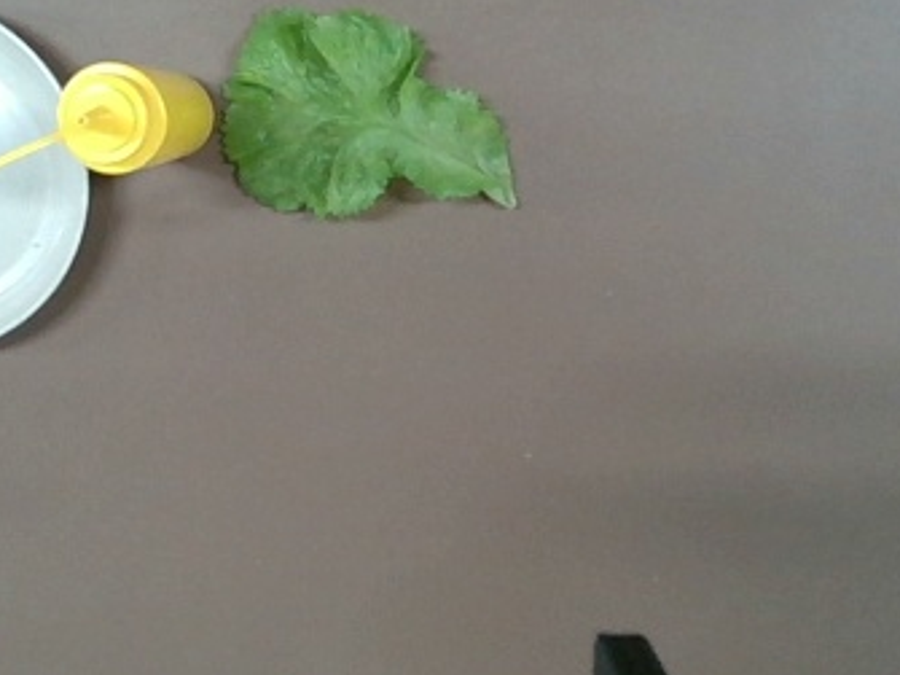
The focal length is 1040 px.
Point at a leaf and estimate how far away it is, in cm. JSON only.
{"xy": [334, 114], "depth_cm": 57.1}
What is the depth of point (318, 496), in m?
0.616
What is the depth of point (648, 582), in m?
0.617
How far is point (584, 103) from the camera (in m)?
0.576
